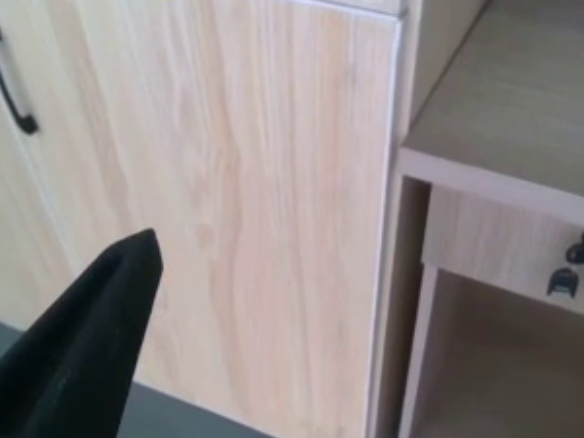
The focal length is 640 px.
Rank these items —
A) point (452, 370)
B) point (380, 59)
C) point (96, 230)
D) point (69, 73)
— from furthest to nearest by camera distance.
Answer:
point (452, 370) > point (96, 230) > point (69, 73) > point (380, 59)

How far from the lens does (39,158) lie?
2.440ft

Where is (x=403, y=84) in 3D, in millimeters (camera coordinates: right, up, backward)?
(88, 103, -502)

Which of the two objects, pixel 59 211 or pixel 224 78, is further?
pixel 59 211

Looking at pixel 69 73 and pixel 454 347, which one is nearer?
pixel 69 73

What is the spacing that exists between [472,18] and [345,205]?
0.228 m

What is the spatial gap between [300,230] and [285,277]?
0.077 metres

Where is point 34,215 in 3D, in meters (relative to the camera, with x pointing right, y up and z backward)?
(-0.319, 0.002, -0.832)

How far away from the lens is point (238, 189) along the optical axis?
634 mm

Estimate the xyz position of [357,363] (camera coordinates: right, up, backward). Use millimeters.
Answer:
(77, -170, -738)

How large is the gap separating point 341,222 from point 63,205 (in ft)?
1.202

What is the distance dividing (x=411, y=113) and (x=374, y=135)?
3.5 cm

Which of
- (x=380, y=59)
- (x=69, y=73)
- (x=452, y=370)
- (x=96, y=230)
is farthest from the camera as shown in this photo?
(x=452, y=370)

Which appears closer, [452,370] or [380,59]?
[380,59]

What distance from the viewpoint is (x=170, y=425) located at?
1055 millimetres

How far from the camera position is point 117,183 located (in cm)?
71.4

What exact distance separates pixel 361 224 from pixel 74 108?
0.308 m

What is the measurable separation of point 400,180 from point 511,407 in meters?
0.539

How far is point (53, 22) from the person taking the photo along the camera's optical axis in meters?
0.601

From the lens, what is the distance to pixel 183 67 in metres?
0.567

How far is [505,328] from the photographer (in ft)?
3.326

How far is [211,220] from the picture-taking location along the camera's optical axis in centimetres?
68.4

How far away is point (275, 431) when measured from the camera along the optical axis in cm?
93.8
